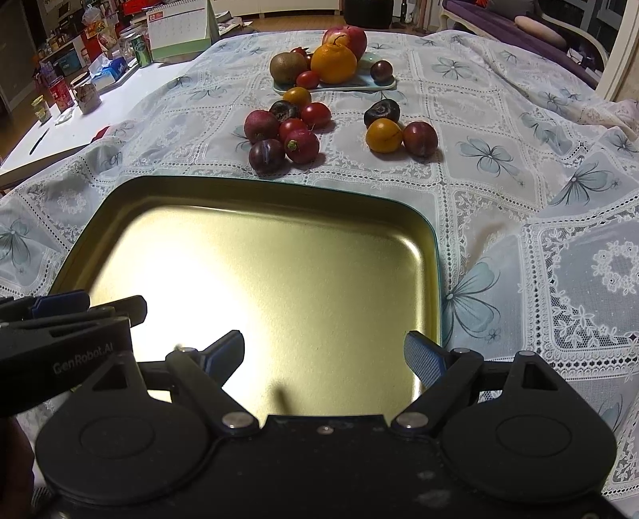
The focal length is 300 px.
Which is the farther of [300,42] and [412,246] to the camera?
[300,42]

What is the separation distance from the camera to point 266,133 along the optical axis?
0.998 feet

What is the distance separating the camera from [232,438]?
5.0cm

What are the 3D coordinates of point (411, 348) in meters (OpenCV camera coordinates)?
(0.036, 0.036, 0.120)

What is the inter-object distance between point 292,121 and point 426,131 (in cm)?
14.9

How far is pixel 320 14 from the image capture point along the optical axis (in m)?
2.101

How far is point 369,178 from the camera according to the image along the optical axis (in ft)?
0.934

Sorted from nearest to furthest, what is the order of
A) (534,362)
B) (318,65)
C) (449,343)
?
(534,362) < (449,343) < (318,65)

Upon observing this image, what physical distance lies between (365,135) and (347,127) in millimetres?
26

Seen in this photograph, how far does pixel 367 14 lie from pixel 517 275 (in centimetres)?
251.4

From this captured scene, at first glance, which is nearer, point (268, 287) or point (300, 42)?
point (268, 287)

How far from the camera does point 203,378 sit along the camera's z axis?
0.231 ft

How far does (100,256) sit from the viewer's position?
0.234 meters

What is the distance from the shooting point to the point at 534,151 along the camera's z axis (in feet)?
1.060

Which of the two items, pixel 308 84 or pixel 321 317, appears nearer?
pixel 321 317

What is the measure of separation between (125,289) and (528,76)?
82.2 cm

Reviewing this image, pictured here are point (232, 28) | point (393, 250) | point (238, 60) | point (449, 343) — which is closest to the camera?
point (449, 343)

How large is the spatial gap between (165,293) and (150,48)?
47.86 inches

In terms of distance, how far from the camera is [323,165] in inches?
11.55

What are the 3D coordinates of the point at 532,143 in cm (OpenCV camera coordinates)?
(29.9, -17.8, 33.2)

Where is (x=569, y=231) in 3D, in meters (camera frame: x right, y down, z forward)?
(0.190, -0.026, 0.174)

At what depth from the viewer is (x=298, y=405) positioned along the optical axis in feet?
0.601

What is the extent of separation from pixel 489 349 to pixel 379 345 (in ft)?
0.258
